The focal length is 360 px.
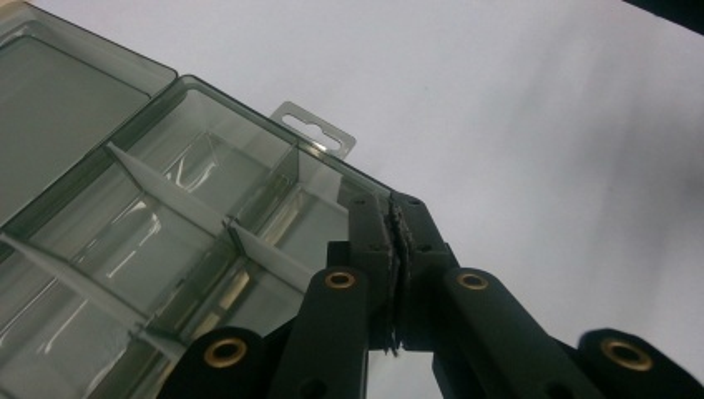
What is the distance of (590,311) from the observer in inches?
7.58

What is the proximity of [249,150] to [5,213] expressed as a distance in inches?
4.61

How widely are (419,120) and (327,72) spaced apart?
0.227 ft

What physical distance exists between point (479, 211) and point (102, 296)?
0.197 metres

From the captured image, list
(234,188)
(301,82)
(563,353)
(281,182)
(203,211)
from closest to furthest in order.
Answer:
(563,353) → (203,211) → (281,182) → (234,188) → (301,82)

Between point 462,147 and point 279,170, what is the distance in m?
0.124

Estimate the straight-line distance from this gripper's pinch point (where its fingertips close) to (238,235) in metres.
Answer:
0.069

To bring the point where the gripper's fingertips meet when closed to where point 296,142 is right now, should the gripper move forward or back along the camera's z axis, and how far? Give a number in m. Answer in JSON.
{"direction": "forward", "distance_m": 0.051}

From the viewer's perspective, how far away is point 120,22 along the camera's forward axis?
0.774 ft

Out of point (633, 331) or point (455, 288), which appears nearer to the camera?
point (455, 288)

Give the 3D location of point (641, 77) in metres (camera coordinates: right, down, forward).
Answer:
(0.230, -0.097, 0.284)

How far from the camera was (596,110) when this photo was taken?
26.1cm

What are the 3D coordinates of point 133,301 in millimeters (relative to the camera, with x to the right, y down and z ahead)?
(-100, 47, 164)

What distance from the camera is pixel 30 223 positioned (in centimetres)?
13.7

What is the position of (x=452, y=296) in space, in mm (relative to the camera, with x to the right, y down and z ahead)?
(18, 18, 66)

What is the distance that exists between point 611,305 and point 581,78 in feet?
0.565

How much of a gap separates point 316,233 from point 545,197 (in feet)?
0.469

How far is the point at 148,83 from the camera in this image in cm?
19.3

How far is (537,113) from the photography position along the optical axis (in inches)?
9.89

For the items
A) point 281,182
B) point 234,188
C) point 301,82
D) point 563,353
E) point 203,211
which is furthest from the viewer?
point 301,82

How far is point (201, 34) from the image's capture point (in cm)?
24.1

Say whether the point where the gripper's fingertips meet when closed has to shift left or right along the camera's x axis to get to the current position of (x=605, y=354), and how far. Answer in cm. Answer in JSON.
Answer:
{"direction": "right", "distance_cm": 2.9}

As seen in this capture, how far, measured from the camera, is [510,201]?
0.709 ft

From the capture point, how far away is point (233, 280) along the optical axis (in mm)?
171

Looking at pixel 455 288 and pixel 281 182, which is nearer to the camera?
pixel 455 288

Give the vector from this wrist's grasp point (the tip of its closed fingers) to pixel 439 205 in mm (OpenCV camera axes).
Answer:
(41, -4, 95)
